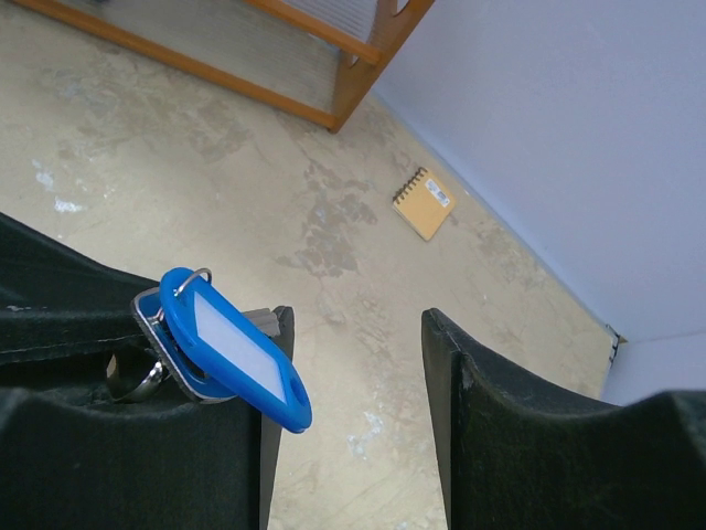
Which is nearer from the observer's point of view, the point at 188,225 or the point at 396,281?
the point at 188,225

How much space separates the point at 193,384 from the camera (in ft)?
0.260

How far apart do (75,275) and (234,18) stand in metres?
0.661

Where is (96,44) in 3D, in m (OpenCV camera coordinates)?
(-0.323, -0.276, 0.524)

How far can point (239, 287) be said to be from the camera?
1.705 feet

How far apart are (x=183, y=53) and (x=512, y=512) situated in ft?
2.151

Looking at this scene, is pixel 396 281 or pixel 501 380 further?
pixel 396 281

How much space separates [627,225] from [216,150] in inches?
24.59

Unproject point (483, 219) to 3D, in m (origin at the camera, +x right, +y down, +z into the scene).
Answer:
(0.213, -0.089, 0.748)

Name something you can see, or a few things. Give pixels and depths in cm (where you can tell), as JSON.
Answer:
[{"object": "blue tag", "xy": [237, 353]}, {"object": "notebook", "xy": [425, 204], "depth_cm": 68.0}]

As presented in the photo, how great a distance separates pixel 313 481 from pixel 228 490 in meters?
0.462

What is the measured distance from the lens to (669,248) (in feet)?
2.191

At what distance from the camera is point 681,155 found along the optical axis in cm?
56.8

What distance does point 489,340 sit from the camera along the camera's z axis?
67.3 centimetres

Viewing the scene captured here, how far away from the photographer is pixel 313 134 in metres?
0.635

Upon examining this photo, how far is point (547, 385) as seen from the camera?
8.5cm

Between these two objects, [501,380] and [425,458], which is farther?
[425,458]

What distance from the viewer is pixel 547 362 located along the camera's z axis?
71.9 centimetres
